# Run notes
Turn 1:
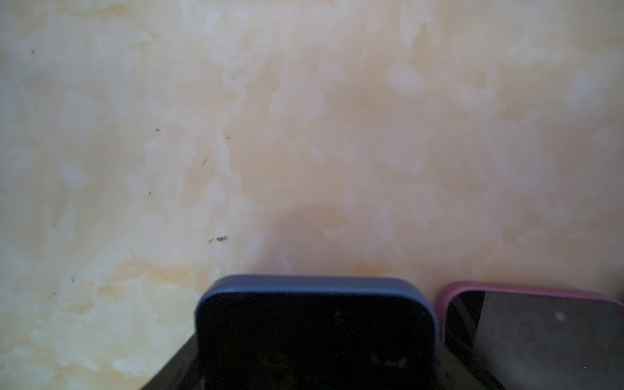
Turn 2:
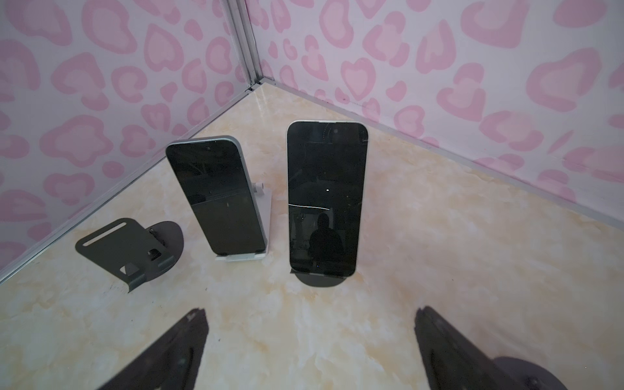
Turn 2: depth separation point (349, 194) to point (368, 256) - 9.0 centimetres
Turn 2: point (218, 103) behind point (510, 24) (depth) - 30.5 centimetres
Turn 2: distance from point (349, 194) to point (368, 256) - 12.4 centimetres
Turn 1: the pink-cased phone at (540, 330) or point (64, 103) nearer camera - the pink-cased phone at (540, 330)
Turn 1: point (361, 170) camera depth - 10.3 centimetres
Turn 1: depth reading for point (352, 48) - 10.7 centimetres
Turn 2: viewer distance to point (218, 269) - 29.6 centimetres
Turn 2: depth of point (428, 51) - 31.6 centimetres
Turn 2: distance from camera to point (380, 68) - 37.4 centimetres
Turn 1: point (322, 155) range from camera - 10.5 centimetres
